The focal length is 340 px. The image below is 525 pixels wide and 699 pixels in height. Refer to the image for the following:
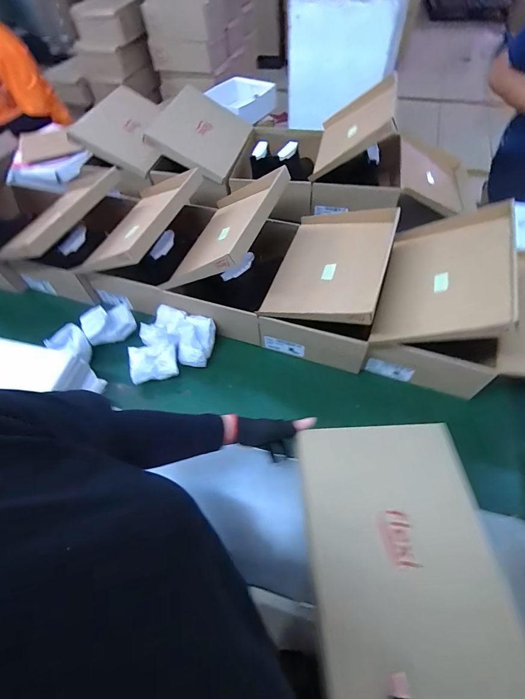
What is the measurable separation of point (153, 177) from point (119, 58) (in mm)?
1208

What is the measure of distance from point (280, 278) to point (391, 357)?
12.43 inches

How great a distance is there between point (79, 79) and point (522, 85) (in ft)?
6.989

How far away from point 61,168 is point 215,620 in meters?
1.427

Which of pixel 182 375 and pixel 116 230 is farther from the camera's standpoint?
pixel 116 230

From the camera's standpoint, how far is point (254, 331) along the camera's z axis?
33.05 inches

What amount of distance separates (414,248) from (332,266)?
244mm

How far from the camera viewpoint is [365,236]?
79.1 centimetres

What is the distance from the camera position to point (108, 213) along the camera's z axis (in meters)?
1.060

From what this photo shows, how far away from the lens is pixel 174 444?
0.534 meters

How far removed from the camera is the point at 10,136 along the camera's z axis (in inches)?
41.20

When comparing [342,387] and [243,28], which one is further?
[243,28]

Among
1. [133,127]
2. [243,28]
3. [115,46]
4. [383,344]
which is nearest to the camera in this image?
[383,344]

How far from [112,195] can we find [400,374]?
0.996 metres

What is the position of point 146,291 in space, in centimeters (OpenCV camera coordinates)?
(-29.9, -15.0, 88.4)

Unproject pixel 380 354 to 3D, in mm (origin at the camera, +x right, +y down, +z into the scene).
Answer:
(262, 10, 762)

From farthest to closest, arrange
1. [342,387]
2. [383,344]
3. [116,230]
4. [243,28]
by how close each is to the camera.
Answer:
[243,28] → [116,230] → [342,387] → [383,344]

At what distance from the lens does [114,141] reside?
112.8 centimetres

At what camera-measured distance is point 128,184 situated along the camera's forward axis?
1080 mm

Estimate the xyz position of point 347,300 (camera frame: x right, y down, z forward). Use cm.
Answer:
(17.3, -10.1, 70.2)

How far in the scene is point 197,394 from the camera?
0.843 metres

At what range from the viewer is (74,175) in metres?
1.175

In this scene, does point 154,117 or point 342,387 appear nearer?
point 342,387
